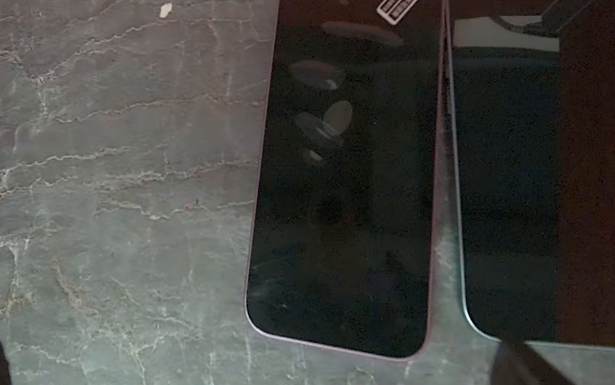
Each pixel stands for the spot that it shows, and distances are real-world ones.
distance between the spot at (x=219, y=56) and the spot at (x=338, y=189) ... 7.9 cm.
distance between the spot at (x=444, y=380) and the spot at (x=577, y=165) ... 9.1 cm.
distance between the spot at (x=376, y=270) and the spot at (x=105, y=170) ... 12.4 cm.
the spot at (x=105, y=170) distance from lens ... 21.7 cm.
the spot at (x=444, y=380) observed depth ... 21.0 cm.
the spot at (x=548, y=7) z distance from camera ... 20.7 cm.
